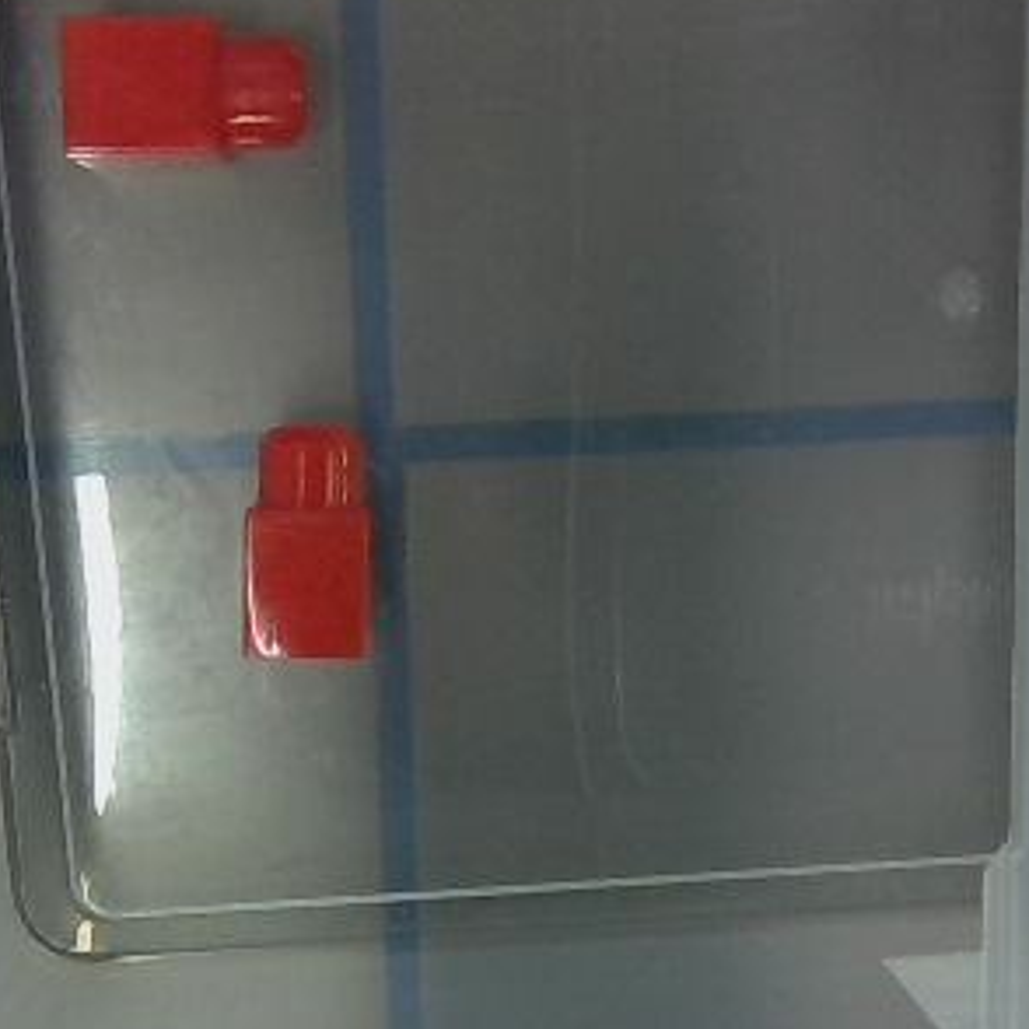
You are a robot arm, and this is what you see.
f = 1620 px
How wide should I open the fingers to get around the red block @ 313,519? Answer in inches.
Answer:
1.2 inches
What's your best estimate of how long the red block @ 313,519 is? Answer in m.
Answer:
0.058 meters
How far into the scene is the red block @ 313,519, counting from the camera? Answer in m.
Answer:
0.399 meters
